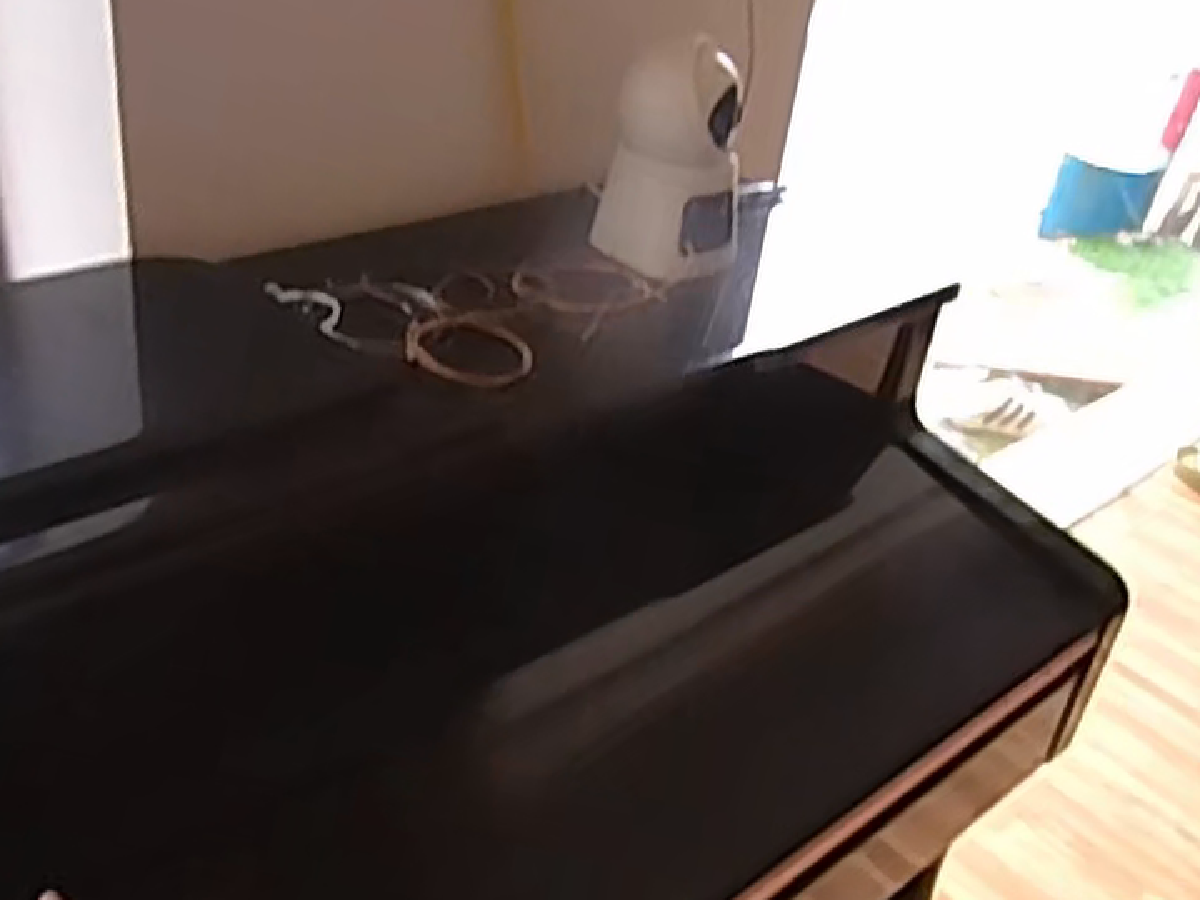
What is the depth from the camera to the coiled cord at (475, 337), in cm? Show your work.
Edge pixels: (402, 340), (534, 357)
True size across the line of sight ≈ 6.7 cm
Apparent size = √((534 − 402)² + (357 − 340)²) = 133 px
Focal length ≈ 1270 px
Depth = focal length × true size / apparent size = 1270 × 6.7 / 133 = 64.0 cm
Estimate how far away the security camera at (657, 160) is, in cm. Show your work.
Edge pixels: (705, 38), (653, 282)
True size across the line of sight ≈ 14.8 cm
Apparent size = √((705 − 653)² + (282 − 38)²) = 249 px
Depth = focal length × true size / apparent size = 1270 × 14.8 / 249 = 75.5 cm
